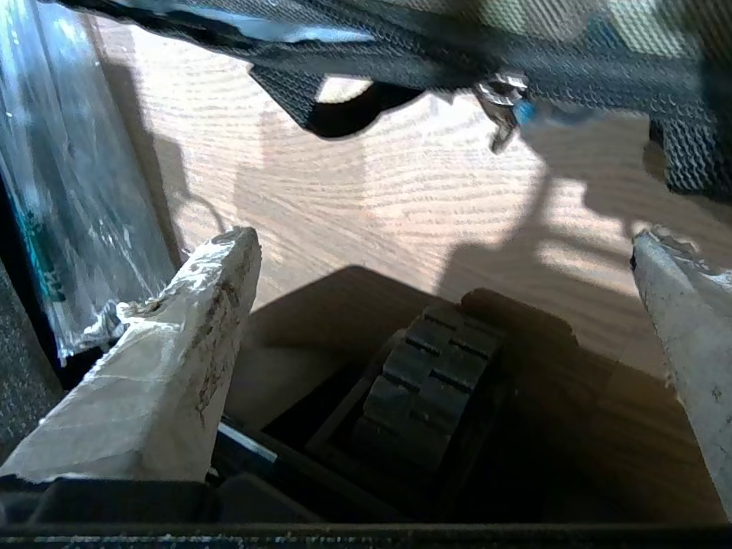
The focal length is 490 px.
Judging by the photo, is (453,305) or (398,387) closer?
(398,387)

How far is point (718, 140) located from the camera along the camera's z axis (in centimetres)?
10.7

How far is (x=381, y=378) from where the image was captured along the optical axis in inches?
11.02

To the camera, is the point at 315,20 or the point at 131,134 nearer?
the point at 315,20

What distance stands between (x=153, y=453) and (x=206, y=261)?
44 millimetres

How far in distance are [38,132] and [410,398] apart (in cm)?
40.8

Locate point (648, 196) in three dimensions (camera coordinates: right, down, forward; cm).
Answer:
(15.4, -4.3, 25.5)

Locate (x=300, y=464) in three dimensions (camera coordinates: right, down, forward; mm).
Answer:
(-30, 88, 229)

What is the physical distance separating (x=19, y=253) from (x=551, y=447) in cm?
55.6

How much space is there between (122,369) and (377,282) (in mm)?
325

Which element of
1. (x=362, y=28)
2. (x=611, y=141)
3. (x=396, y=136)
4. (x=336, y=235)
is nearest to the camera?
(x=362, y=28)

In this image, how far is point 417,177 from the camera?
0.332 meters

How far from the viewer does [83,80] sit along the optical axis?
446 mm

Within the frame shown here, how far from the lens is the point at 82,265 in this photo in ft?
1.716

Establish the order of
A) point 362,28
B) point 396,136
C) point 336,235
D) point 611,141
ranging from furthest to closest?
point 336,235
point 396,136
point 611,141
point 362,28

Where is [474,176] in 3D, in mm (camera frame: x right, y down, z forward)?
(69, -63, 307)

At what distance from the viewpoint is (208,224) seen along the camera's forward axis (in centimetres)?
49.4

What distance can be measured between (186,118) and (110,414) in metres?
0.410

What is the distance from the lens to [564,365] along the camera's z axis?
0.338 m

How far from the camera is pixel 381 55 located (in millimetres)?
123

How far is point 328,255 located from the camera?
418 millimetres

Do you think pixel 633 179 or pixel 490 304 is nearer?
pixel 633 179

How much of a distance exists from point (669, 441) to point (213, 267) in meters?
0.345
